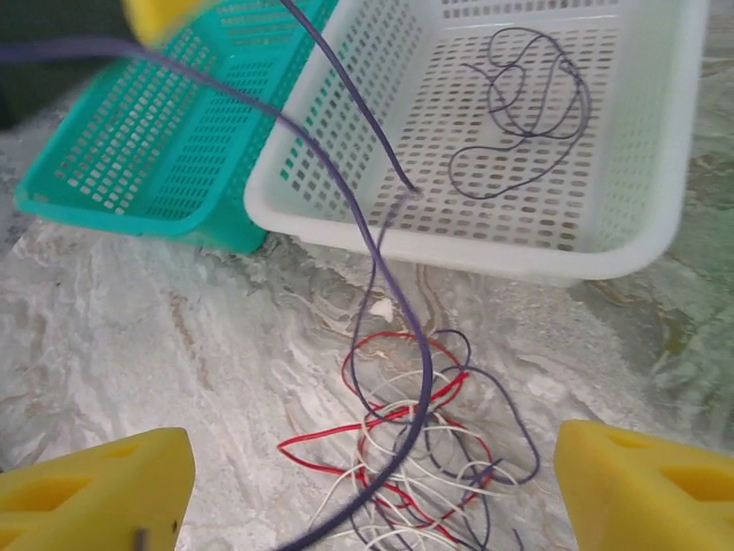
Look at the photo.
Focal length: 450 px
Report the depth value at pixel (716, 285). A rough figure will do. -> Roughly 11 inches.
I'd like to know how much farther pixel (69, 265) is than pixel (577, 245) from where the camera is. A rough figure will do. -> That's about 8 inches.
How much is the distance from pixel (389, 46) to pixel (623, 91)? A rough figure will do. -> ~8 inches
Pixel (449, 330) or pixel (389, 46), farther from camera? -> Pixel (389, 46) is further away.
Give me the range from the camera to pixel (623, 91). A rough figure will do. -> Estimated at 14 inches.
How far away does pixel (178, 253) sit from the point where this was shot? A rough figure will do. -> 19 inches from the camera.
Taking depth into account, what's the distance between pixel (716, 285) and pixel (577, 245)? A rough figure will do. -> Estimated: 3 inches.
